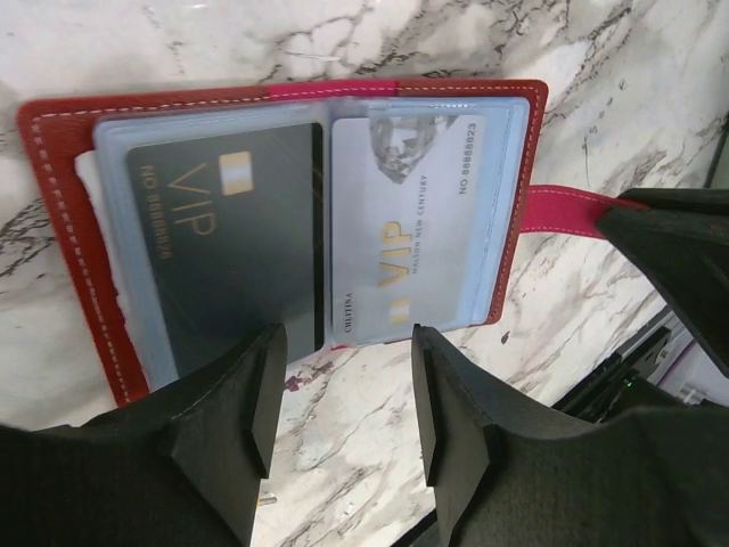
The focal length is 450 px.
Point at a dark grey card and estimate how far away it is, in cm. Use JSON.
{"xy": [231, 210], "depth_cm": 12.4}
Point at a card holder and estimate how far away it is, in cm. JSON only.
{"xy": [57, 128], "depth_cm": 9.7}
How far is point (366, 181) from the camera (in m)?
0.14
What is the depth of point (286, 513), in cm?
22.6
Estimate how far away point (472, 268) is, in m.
0.18
